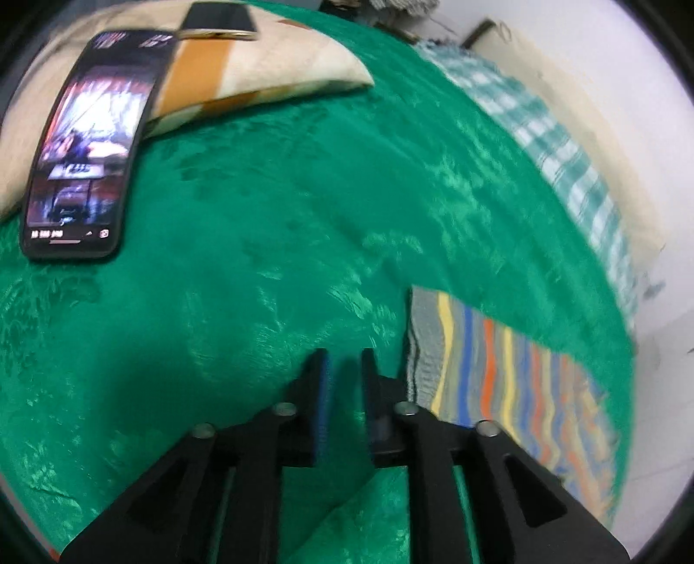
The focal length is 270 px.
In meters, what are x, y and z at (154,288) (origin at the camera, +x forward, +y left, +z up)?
(0.095, 0.082, 0.000)

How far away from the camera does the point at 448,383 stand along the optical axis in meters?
0.132

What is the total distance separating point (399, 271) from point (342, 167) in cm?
8.4

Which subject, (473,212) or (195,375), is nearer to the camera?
(195,375)

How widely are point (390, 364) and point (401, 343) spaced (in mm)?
13

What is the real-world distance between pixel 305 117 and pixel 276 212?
10.8 cm

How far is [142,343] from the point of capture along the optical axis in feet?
0.274

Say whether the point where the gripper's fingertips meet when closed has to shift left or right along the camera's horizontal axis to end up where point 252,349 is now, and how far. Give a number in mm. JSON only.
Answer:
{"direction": "left", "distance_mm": 38}

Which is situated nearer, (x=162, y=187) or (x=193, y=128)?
(x=162, y=187)

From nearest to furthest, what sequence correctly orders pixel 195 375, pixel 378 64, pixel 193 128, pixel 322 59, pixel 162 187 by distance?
pixel 195 375 < pixel 162 187 < pixel 193 128 < pixel 322 59 < pixel 378 64

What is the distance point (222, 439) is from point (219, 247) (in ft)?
0.282

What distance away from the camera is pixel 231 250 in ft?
0.386

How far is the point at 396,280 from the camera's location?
0.152m

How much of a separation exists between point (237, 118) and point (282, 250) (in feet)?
0.378

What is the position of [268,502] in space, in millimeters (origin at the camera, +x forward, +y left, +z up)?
(42, 16, -46)

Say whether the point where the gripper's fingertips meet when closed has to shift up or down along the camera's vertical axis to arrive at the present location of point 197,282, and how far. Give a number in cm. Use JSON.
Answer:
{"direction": "up", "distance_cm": 3.7}

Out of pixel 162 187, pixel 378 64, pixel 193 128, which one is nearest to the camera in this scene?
pixel 162 187

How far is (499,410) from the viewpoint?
5.51 inches

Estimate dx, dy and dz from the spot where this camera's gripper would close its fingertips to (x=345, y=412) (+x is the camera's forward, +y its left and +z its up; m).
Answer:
(-0.022, -0.001, -0.020)

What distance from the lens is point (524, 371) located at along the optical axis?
0.168m

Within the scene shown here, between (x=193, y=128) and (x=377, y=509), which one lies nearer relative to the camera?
(x=377, y=509)

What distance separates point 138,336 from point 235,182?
0.096m

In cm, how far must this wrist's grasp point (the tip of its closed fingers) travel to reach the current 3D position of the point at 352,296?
3.1

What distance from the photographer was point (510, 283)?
20.9cm

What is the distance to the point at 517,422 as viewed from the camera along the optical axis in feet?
0.469

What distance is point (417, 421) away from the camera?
70 millimetres

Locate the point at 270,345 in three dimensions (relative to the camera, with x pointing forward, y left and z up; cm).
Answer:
(10.8, 3.1, -2.4)
